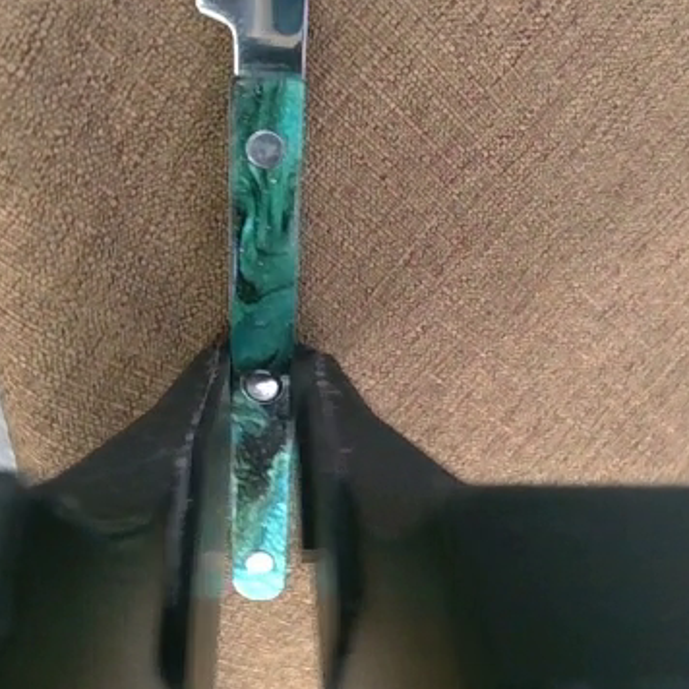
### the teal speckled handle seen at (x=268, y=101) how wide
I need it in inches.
0.5 inches

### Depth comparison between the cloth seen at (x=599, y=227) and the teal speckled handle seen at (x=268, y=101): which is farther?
the cloth

